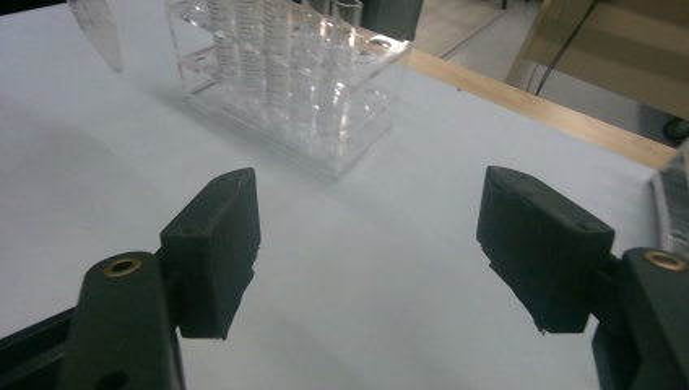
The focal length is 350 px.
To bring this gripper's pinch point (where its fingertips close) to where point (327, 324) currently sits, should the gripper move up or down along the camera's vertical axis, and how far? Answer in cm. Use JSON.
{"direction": "down", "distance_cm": 5.7}

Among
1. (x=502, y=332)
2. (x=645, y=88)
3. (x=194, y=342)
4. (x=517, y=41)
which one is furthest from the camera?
(x=517, y=41)

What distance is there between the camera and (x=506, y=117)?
0.330 metres

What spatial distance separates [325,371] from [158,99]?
0.807 feet

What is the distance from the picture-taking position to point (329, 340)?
16.9 cm

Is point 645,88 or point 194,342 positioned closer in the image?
point 194,342

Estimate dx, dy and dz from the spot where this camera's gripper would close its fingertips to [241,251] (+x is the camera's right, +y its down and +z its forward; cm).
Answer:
(-3.4, 0.7, -2.4)

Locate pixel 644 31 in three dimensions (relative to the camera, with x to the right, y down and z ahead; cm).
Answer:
(93.5, -50.9, 109.5)

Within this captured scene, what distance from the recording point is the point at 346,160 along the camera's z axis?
0.250 meters

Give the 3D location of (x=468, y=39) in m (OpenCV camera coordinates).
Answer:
(0.811, -1.010, 2.289)

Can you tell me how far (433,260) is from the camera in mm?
208

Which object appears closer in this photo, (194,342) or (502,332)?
(194,342)

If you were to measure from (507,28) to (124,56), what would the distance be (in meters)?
2.838

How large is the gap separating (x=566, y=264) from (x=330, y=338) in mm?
123

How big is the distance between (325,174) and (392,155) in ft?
0.190

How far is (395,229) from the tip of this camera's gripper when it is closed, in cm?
11.2

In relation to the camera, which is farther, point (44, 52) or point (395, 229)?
point (44, 52)

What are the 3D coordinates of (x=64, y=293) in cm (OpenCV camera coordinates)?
(-13.3, 4.7, 16.7)

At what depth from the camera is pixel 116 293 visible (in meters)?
0.060

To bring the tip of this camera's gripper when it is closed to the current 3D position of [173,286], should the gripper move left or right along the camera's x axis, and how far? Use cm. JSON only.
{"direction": "left", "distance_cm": 4.2}

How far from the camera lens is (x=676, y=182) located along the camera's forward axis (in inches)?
10.09

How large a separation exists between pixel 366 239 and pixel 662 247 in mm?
205

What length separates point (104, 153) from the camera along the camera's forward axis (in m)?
0.235

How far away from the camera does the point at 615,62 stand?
3.862 feet

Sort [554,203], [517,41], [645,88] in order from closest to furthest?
[554,203] < [645,88] < [517,41]

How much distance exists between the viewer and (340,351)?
0.165 m

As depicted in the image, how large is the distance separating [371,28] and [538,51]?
649mm
